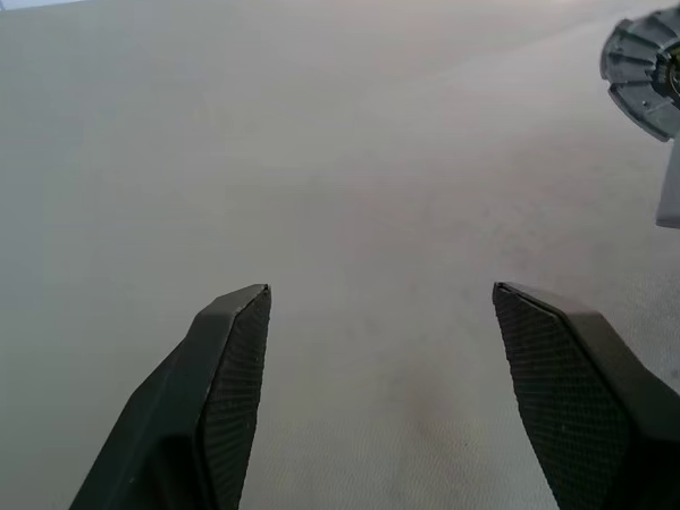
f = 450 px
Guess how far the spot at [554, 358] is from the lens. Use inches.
3.0 inches
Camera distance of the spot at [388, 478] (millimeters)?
123 millimeters
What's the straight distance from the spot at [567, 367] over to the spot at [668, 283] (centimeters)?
16.0 centimeters
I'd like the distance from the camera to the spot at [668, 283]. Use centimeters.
19.2 centimeters
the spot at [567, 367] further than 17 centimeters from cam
No
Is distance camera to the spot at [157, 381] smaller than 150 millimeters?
Yes
